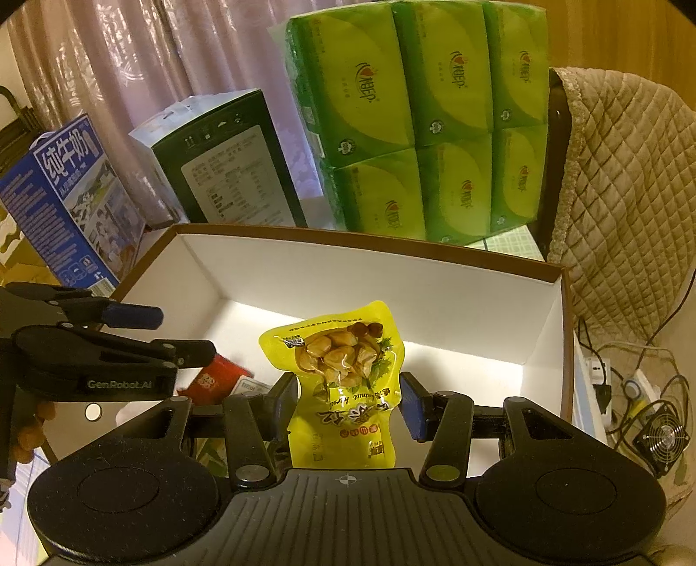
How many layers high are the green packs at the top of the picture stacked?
Two layers
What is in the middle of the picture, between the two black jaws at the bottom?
A yellow food pouch
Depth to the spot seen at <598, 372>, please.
0.456 metres
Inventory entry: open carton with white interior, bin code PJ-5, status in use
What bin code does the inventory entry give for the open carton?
The open carton's bin code is PJ-5.
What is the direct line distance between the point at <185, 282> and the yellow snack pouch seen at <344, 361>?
0.247 metres
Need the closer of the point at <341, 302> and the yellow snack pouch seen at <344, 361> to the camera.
the yellow snack pouch seen at <344, 361>
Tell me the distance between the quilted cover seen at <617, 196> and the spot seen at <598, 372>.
0.315 metres
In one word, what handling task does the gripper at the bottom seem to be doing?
Grasping
